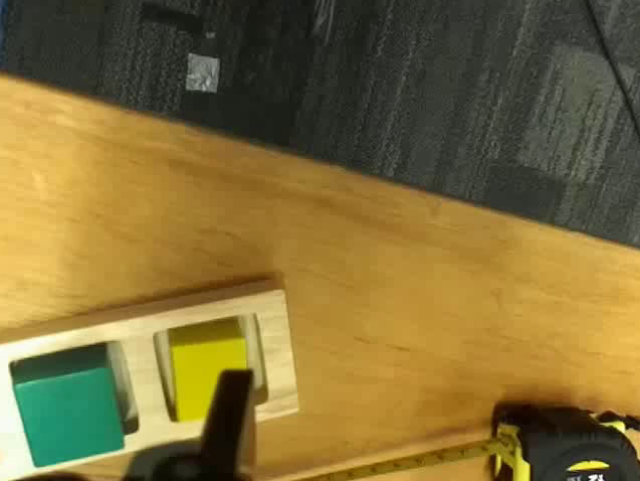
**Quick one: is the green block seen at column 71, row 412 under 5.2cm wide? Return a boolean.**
true

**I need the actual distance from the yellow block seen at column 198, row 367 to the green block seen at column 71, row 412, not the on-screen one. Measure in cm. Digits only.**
4.6

